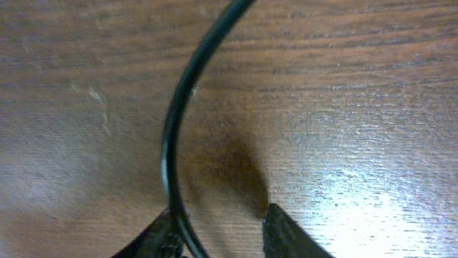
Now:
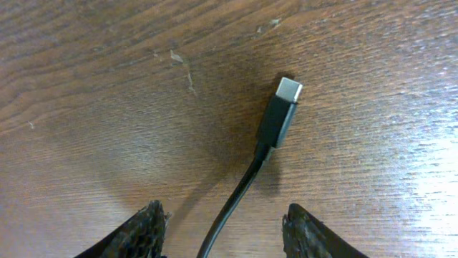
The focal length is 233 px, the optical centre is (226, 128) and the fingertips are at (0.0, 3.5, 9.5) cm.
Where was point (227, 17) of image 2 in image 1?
[152, 73]
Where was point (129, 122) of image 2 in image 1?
[23, 145]
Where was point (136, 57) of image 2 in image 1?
[49, 81]
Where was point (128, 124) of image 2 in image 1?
[22, 146]
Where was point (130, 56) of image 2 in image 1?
[43, 78]
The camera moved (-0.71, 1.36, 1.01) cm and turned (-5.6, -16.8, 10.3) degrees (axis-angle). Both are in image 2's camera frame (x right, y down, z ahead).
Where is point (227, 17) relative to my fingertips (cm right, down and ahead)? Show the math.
Match in image 1: (152, 73)
Lens distortion: small
With the camera's turn undone = (152, 73) rotated by (5.6, 16.8, -10.3) degrees = (211, 60)
Disparity in y = 60 - 17 = 43 px
Pixels from centre = 60 - 128 = -68 px
Depth = (focal length * move down - pixels from centre * move ahead) / disparity = (233 * 1.36 - (-68) * 1.01) / 43 = (316.88 - (-68.68)) / 43 = 385.56 / 43 = 9.0 cm
Right of the camera = (x - centre x) * depth / focal length = (227 - 226) * 9.0 / 233 = 0.0 cm
Down from the camera = (y - centre y) * depth / focal length = (17 - 128) * 9.0 / 233 = -4.3 cm
Offset = (right, down, depth) - fingertips = (0.0, -4.3, 9.0) - (0.0, 3.5, 9.5) = (0.0, -7.8, -0.5) cm
If I closed now, would that point be between the fingertips? no
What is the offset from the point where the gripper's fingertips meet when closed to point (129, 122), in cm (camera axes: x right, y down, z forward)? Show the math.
Match in image 1: (23, 145)
Lens distortion: small
With the camera's turn undone = (23, 145) rotated by (5.6, 16.8, -10.3) degrees = (125, 145)
Disparity in y = 145 - 122 = 23 px
Pixels from centre = 145 - 128 = 17 px
Depth = (focal length * move down - pixels from centre * move ahead) / disparity = (233 * 1.36 - 17 * 1.01) / 23 = (316.88 - 17.17) / 23 = 299.71 / 23 = 13.0 cm
Right of the camera = (x - centre x) * depth / focal length = (129 - 226) * 13.0 / 233 = -5.4 cm
Down from the camera = (y - centre y) * depth / focal length = (122 - 128) * 13.0 / 233 = -0.3 cm
Offset = (right, down, depth) - fingertips = (-5.4, -0.3, 13.0) - (0.0, 3.5, 9.5) = (-5.4, -3.8, 3.5) cm
If I closed now, would that point be between the fingertips? no
